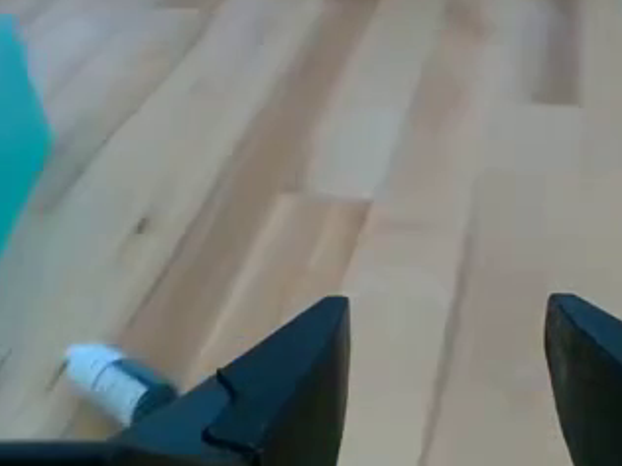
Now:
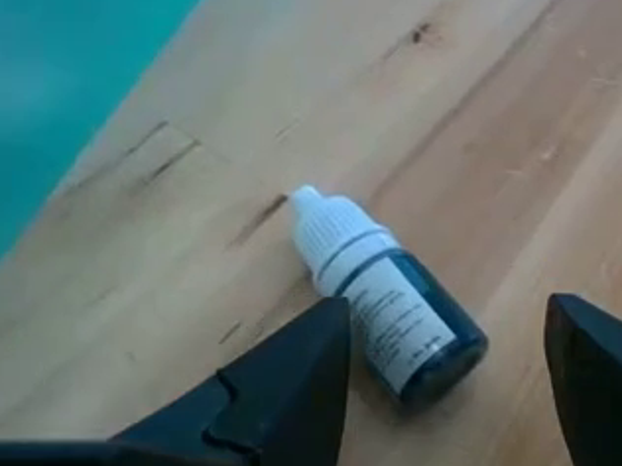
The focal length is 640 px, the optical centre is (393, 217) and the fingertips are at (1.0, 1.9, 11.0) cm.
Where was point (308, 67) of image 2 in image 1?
[73, 276]
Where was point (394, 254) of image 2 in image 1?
[117, 362]
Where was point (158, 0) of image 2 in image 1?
out of view
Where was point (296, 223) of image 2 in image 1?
[68, 370]
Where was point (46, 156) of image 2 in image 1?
out of view
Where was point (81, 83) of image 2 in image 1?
out of view
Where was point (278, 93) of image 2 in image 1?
[57, 299]
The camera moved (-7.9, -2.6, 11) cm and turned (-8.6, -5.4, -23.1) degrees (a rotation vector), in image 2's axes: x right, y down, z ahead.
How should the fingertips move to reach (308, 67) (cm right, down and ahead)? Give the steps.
Same point in image 1: (73, 276)
Lens distortion: small
Without the rotation = (73, 276) rotated by (8.6, 5.4, 23.1) degrees = (162, 67)
Parallax in x = 162 − 308 = -146 px
Pixels from centre = 162 − 393 = -231 px
Depth = (focal length × move right − pixels from centre × move ahead) ÷ parallax = (640 × (-7.9) − (-231) × 11) ÷ (-146) = (-5056 − (-2541)) ÷ (-146) = -2515 ÷ (-146) = 17.2 cm
Right of the camera = (x − centre x) × depth ÷ focal length = (308 − 393) × 17.2 ÷ 640 = -2.3 cm
Down from the camera = (y − centre y) × depth ÷ focal length = (67 − 217) × 17.2 ÷ 640 = -4.0 cm
Offset = (right, down, depth) − fingertips = (-2.3, -4.0, 17.2) − (1.0, 1.9, 11.0) = (-3.3, -5.9, 6.2) cm
Is that point where the fingertips would close? no
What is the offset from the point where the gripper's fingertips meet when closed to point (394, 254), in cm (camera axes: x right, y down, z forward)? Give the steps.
Same point in image 1: (117, 362)
Lens distortion: small
Without the rotation = (117, 362) rotated by (8.6, 5.4, 23.1) degrees = (173, 161)
Parallax in x = 173 − 394 = -221 px
Pixels from centre = 173 − 393 = -220 px
Depth = (focal length × move right − pixels from centre × move ahead) ÷ parallax = (640 × (-7.9) − (-220) × 11) ÷ (-221) = (-5056 − (-2420)) ÷ (-221) = -2636 ÷ (-221) = 11.9 cm
Right of the camera = (x − centre x) × depth ÷ focal length = (394 − 393) × 11.9 ÷ 640 = 0.0 cm
Down from the camera = (y − centre y) × depth ÷ focal length = (254 − 217) × 11.9 ÷ 640 = 0.7 cm
Offset = (right, down, depth) − fingertips = (0.0, 0.7, 11.9) − (1.0, 1.9, 11.0) = (-1.0, -1.2, 0.9) cm
Is that point where the fingertips would close? maybe
